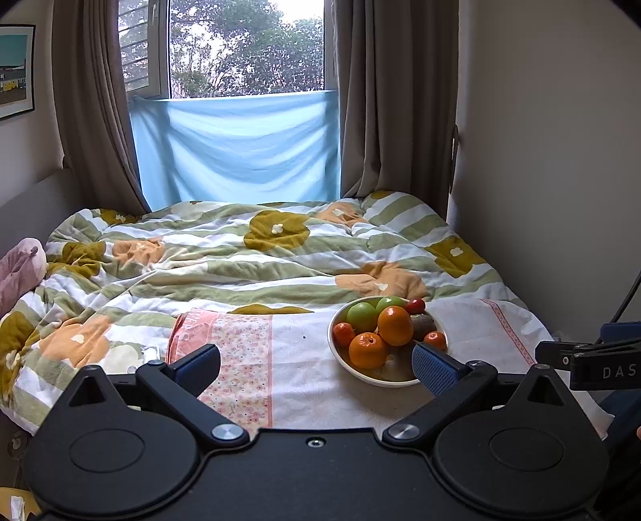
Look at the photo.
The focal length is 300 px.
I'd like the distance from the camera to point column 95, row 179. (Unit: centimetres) 123.8 cm
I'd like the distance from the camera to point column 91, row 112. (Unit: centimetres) 102.1 cm
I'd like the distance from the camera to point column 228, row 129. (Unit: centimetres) 142.2 cm
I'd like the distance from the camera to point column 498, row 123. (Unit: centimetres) 100.8 cm
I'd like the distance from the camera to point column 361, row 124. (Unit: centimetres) 125.5 cm
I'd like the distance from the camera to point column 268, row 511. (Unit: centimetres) 4.0 cm
